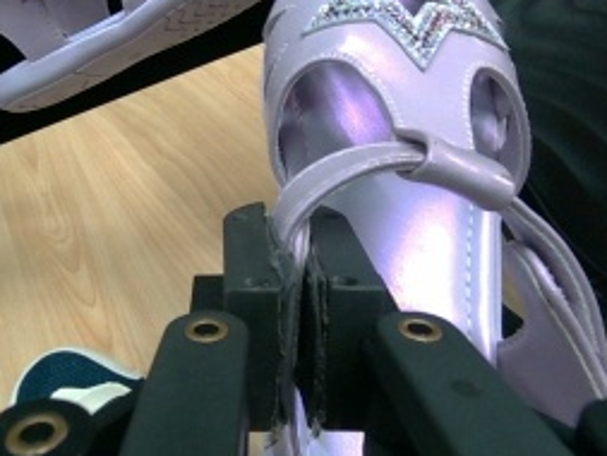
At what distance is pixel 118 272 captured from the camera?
36.9 cm

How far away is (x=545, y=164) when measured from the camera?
0.832 ft

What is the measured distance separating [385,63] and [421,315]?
0.201 ft

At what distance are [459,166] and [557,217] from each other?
158 millimetres

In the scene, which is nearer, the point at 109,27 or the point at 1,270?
the point at 109,27

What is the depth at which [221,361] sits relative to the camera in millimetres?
65

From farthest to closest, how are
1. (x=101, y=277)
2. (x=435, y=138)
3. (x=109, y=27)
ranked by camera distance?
(x=101, y=277) → (x=109, y=27) → (x=435, y=138)

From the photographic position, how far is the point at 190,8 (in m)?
0.20

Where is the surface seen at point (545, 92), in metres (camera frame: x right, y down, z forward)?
(0.120, -0.068, 0.277)

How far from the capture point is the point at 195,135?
48.5 cm

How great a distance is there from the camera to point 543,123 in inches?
10.58

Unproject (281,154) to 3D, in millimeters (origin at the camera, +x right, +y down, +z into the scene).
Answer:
(-6, -20, 140)

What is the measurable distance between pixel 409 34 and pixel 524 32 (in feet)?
0.69

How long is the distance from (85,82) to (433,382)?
220 millimetres

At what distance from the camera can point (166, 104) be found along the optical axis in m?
0.53

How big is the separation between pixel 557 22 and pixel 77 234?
0.35 meters

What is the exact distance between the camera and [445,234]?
138 millimetres

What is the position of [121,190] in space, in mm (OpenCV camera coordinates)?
(-158, -32, 435)

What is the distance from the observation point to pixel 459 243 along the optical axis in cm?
13.8

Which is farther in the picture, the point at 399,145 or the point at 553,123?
the point at 553,123

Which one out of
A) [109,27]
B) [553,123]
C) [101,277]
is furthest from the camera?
[101,277]

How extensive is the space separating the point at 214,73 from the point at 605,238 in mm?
440

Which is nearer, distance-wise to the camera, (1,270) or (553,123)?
(553,123)
